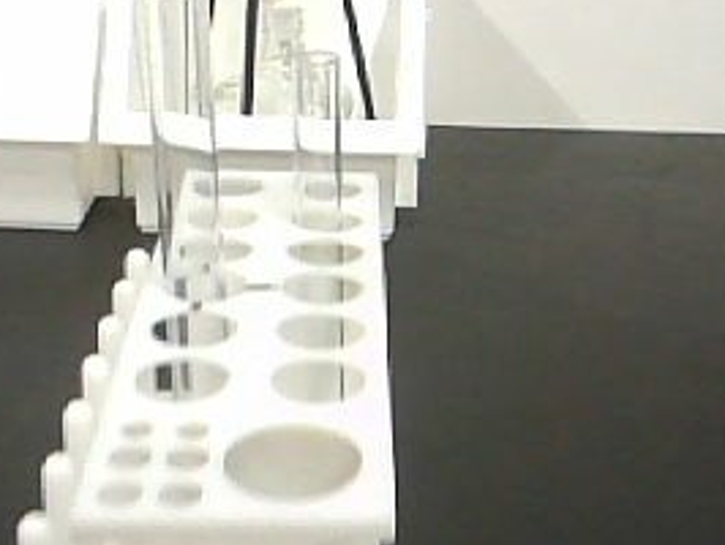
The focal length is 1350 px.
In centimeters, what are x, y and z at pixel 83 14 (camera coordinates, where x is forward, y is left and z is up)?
(84.3, 17.0, 15.6)

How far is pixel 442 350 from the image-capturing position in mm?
570

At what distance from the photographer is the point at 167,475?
29.4cm

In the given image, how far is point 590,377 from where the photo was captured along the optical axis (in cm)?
54.9

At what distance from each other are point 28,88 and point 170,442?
596 millimetres

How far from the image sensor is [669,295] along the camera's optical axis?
0.63 meters

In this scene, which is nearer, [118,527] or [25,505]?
[118,527]

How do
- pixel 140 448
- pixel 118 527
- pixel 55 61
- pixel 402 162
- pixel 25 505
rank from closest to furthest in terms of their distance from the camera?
pixel 118 527, pixel 140 448, pixel 25 505, pixel 402 162, pixel 55 61

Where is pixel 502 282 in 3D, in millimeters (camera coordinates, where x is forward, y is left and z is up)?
(643, -67, -5)

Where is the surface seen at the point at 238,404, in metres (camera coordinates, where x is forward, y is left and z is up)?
(0.322, 0.030, -0.032)

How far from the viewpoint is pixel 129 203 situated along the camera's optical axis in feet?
2.34

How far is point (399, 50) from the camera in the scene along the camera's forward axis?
0.70 metres

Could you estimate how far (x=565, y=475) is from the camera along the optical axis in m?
0.48

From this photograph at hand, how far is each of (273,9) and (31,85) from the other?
214mm

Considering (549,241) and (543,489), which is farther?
(549,241)

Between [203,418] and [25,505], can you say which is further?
[25,505]

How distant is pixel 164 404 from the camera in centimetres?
32.1

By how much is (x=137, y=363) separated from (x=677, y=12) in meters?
0.59

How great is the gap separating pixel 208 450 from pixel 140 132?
36.5 centimetres

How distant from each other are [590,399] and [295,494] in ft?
0.82

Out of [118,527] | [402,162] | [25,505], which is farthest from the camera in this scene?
[402,162]

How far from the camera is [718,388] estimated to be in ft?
1.78

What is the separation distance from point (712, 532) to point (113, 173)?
1.269ft
